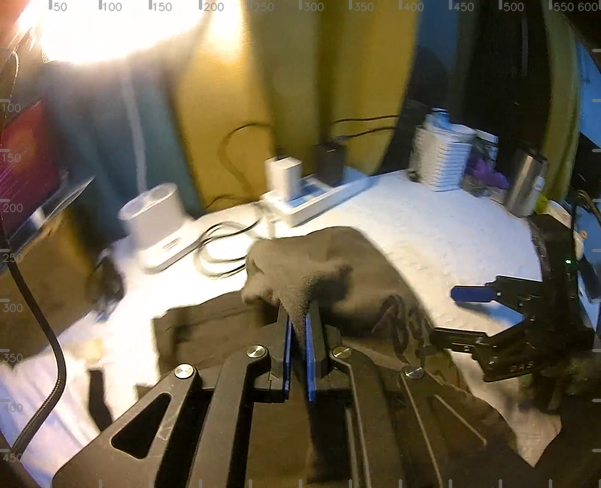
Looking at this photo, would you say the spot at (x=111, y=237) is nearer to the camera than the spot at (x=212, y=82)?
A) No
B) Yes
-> A
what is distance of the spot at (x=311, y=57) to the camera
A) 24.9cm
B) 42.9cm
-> A
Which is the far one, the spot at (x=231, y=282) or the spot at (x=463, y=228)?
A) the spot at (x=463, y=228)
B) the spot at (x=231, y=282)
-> A
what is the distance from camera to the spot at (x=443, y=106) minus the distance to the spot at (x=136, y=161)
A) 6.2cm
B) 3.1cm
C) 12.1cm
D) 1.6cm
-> C
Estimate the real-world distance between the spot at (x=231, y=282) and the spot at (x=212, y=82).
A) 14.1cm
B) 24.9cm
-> B
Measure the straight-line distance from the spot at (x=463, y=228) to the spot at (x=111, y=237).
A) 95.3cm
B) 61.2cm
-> B
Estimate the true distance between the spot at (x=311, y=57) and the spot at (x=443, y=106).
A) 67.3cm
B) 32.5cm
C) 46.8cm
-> B
